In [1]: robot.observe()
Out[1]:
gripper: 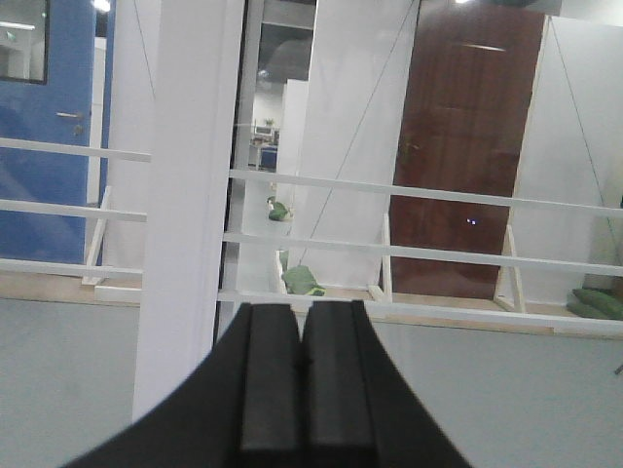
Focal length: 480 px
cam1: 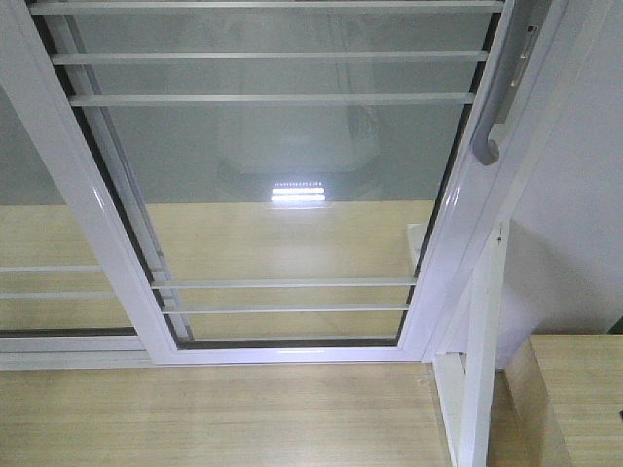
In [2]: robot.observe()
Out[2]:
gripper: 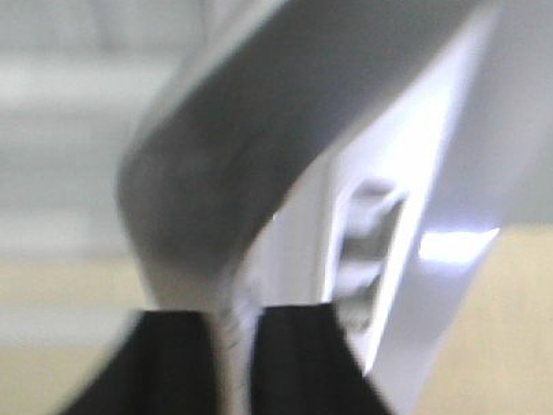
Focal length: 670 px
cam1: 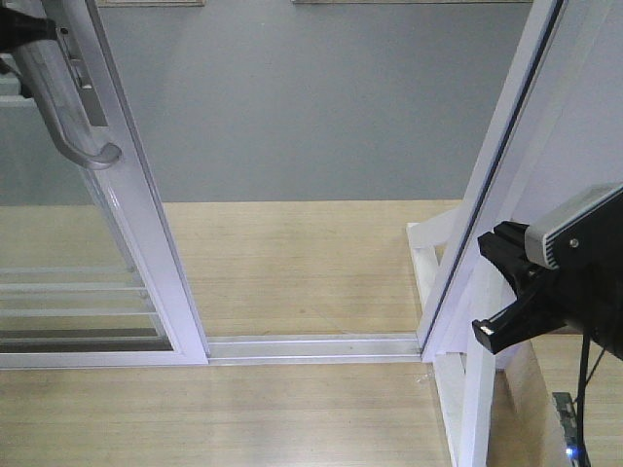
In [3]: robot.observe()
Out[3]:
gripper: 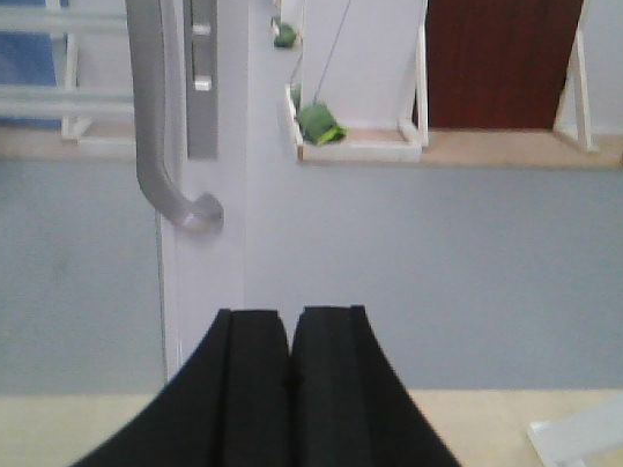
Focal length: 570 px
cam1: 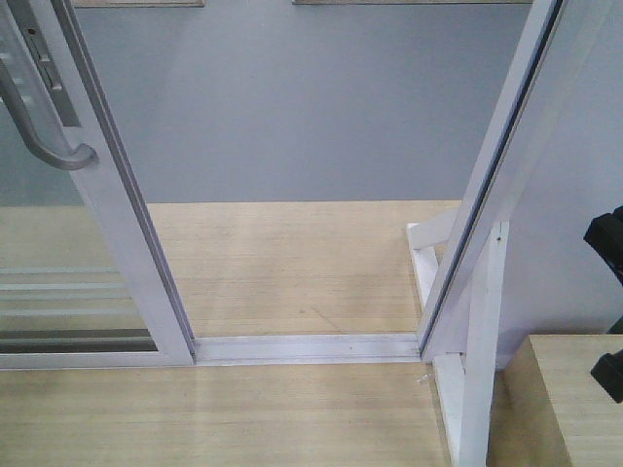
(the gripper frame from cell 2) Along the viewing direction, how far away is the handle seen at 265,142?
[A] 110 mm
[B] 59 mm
A
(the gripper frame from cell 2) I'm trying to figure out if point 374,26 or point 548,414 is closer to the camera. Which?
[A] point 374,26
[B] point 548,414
A
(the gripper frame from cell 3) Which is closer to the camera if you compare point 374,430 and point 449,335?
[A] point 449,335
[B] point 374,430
B
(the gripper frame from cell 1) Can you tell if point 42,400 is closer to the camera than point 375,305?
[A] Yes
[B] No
B
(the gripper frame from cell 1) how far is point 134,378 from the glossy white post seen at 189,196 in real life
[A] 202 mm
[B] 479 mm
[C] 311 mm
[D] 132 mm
A
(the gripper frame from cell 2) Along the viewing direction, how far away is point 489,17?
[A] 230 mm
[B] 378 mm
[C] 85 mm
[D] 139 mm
A
